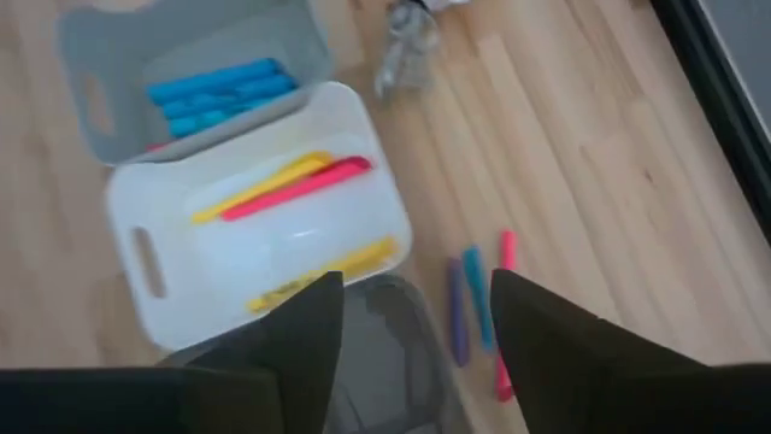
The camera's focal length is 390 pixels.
Query: Seen in the photo, is the blue marker seen at (472, 257) positioned left or right of the yellow marker seen at (315, 160)?
Result: right
Query: In image coordinates, must the blue marker seen at (472, 257) move up or down to reach the yellow marker seen at (315, 160)?
Result: up
